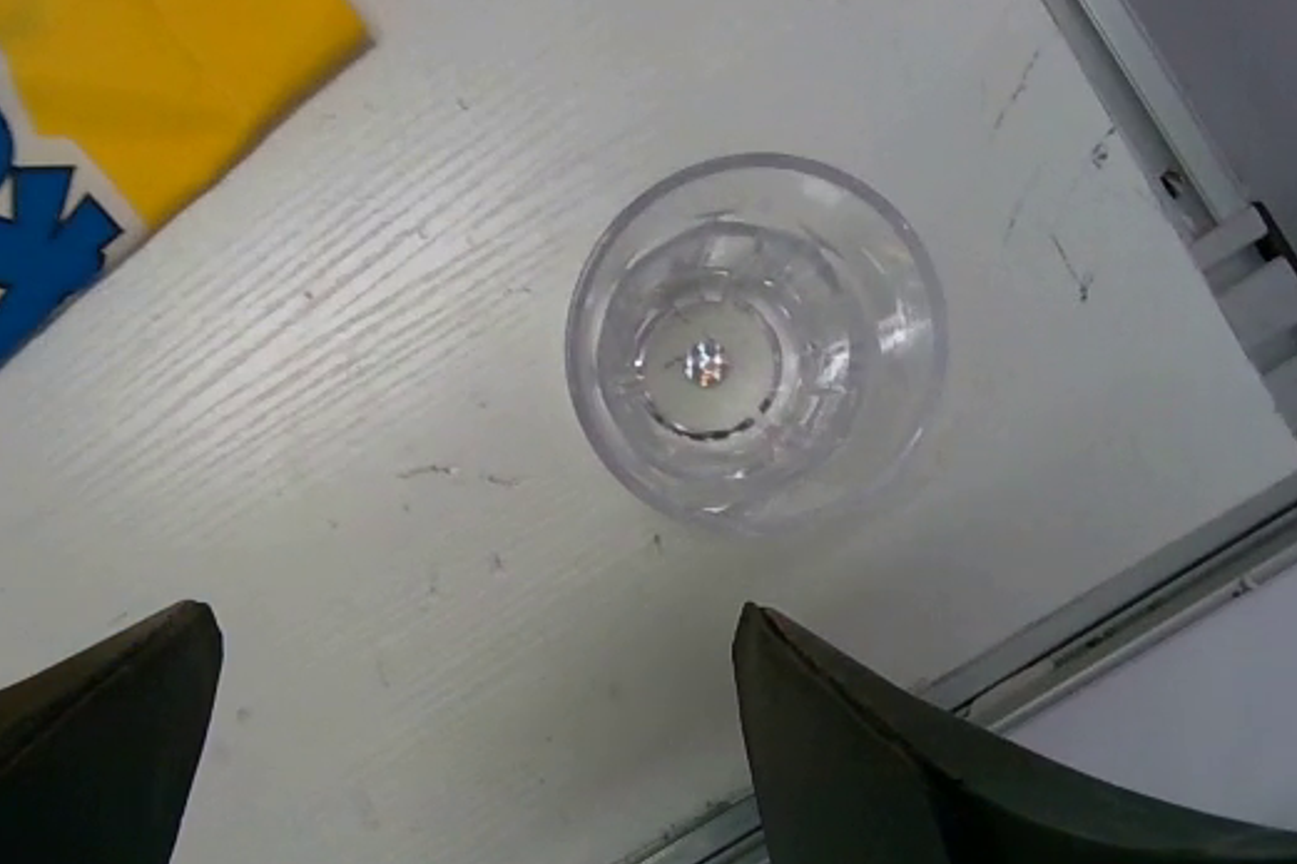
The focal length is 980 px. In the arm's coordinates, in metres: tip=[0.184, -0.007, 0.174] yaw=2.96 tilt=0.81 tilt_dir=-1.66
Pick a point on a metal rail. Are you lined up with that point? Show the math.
Metal rail: pixel (1084, 651)
Where the gripper would land if lowered straight down: (546, 535)
Gap right in the picture ≈ 0.168 m
Gap up in the picture ≈ -0.033 m
Picture right, in the arm's axes = (cos(yaw), sin(yaw)) = (cos(2.96), sin(2.96)) = (-0.984, 0.181)
Picture up, in the arm's axes = (-sin(yaw), cos(yaw)) = (-0.181, -0.984)
Move = gap right × picture right + gap up × picture up = 0.168 × (-0.984, 0.181) + (-0.033) × (-0.181, -0.984) = (-0.159, 0.063) m
Target = tip + move = (0.184, -0.007) + (-0.159, 0.063) = (0.025, 0.056) m
Distance to move = √((-0.159)² + 0.063²) = 0.171 m
Lined up (within 0.02 m)? 0.171 ≥ 0.02, so no
